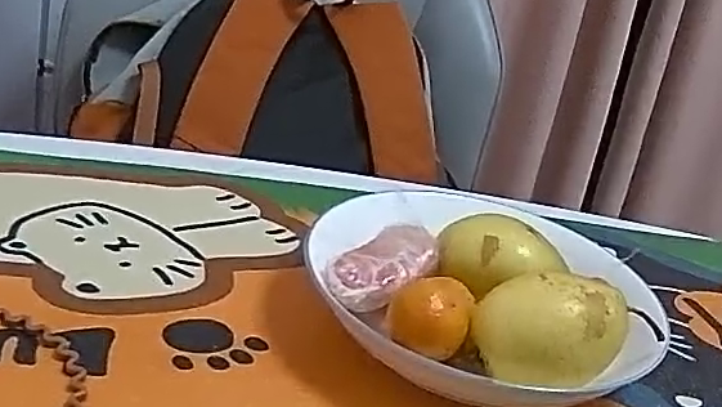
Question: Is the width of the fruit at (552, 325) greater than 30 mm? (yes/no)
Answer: yes

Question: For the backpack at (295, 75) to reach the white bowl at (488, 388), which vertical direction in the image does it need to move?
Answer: down

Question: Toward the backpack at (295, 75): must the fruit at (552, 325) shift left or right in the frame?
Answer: left

